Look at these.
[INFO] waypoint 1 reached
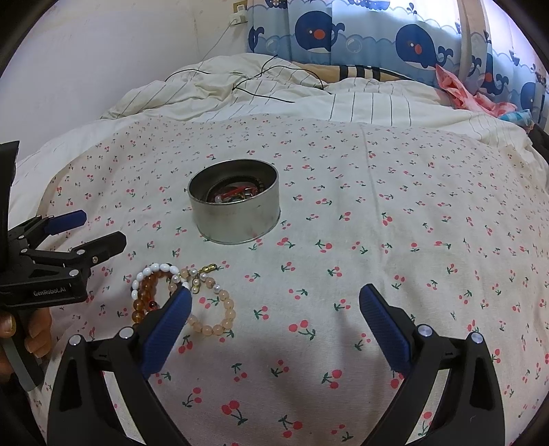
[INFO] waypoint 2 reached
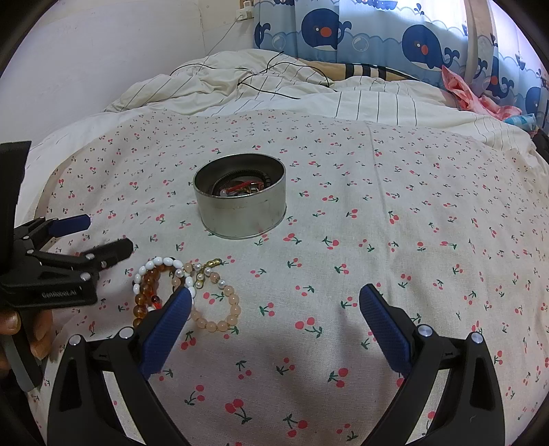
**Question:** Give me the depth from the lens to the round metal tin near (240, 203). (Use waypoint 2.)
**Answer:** 17.3 cm.

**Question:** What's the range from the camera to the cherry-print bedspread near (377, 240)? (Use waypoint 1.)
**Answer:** 17.4 cm.

